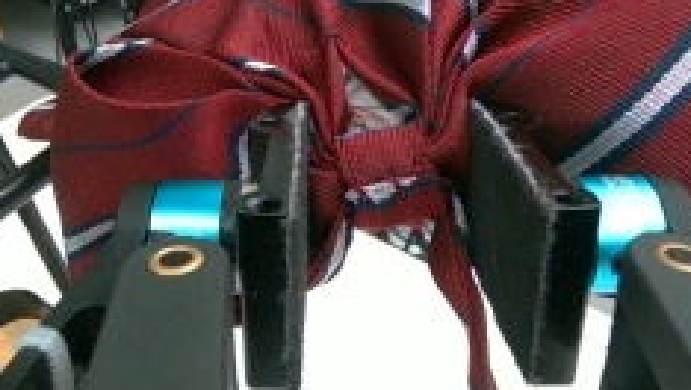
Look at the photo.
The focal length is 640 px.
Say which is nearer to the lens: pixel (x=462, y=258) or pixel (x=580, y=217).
pixel (x=580, y=217)
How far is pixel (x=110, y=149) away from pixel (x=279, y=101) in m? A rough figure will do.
0.03 m
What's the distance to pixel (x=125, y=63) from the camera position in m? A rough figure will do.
0.12 m
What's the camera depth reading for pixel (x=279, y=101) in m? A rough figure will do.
0.11 m
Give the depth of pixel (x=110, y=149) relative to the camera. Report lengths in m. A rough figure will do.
0.11 m
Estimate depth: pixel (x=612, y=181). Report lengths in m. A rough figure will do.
0.09 m
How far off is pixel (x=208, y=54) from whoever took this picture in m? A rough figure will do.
0.12 m
